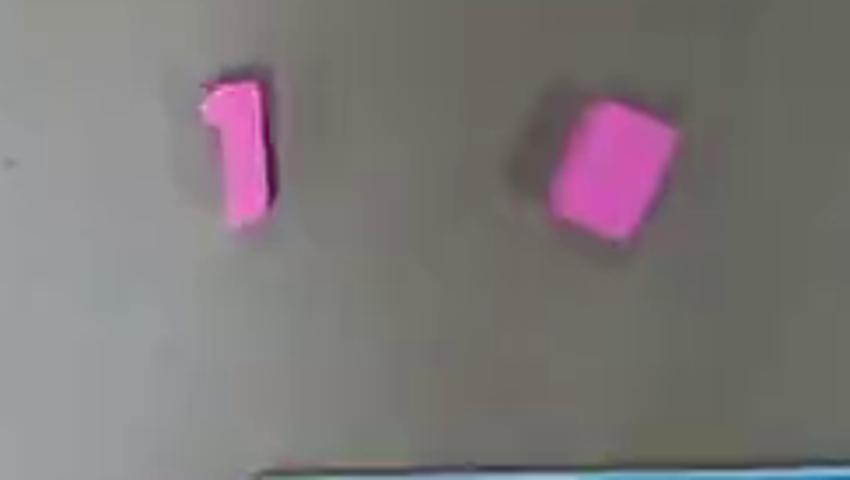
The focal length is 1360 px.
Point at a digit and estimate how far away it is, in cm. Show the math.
Location: (243, 152)
Opposite edges: (232, 78), (241, 225)
Size in pixels = sqrt((241 - 232)**2 + (225 - 78)**2) = 147 px
Real size ~ 3.9 cm
Depth = focal length * real size / size in pixels = 1360 * 3.9 / 147 = 36.1 cm
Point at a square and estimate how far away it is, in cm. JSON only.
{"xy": [610, 166], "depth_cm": 35.7}
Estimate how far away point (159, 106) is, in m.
0.370
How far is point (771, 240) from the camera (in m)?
0.373
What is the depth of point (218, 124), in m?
0.360
